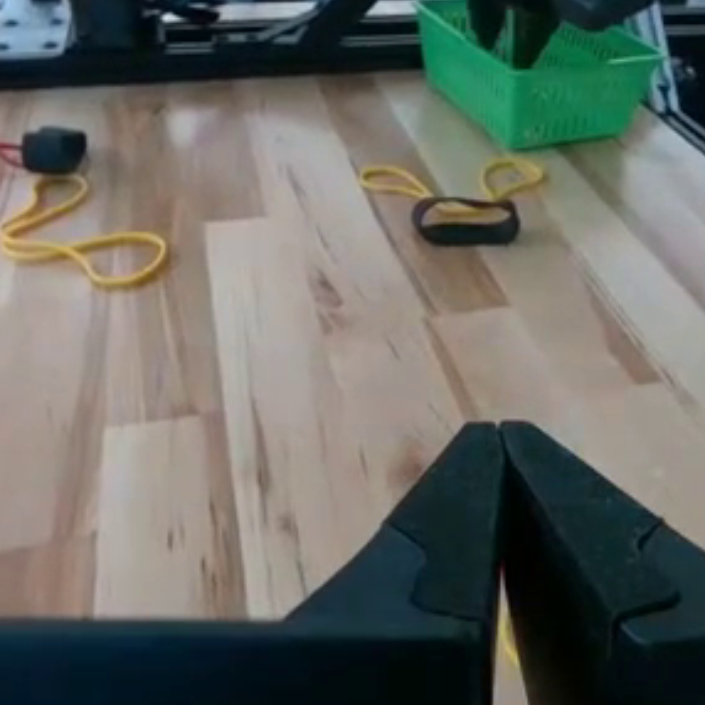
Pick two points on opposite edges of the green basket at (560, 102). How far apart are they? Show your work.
Physical size ≈ 15.2 cm
Edges: (426, 62), (639, 103)
Size in pixels = √((639 − 426)² + (103 − 62)²) = 217 px
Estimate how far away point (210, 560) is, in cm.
25.1
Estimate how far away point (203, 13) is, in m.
0.599
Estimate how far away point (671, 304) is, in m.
0.378
